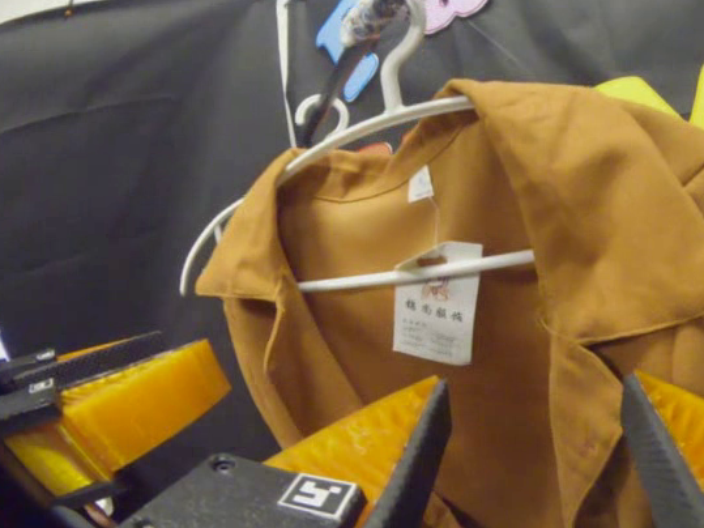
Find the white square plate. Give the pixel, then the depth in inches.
No white square plate in this image
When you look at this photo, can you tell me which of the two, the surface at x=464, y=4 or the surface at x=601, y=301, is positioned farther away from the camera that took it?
surface at x=464, y=4
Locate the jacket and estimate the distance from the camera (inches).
x=631, y=220, 5.6 inches
